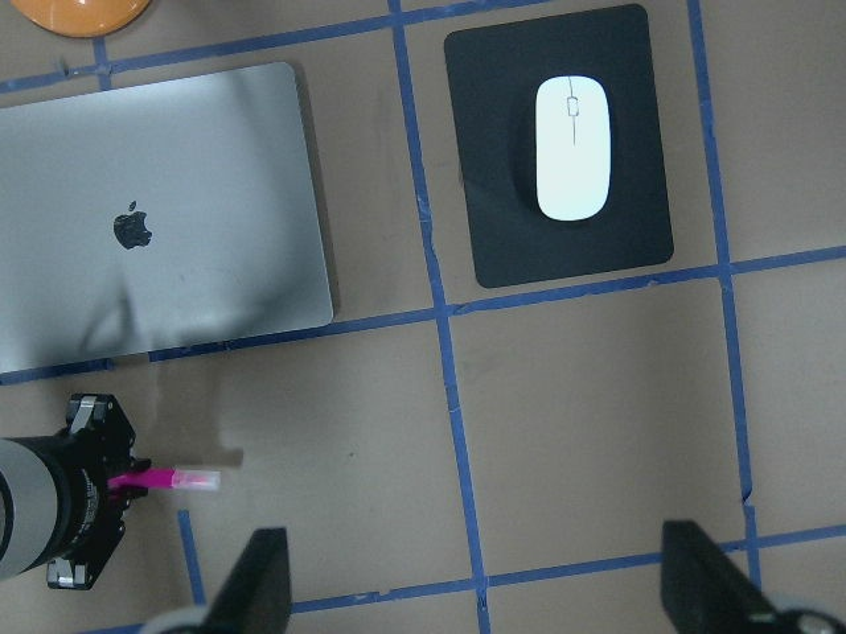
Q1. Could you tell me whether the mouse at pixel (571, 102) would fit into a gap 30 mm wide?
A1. No

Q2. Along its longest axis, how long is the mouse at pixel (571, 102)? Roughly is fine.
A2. Around 109 mm

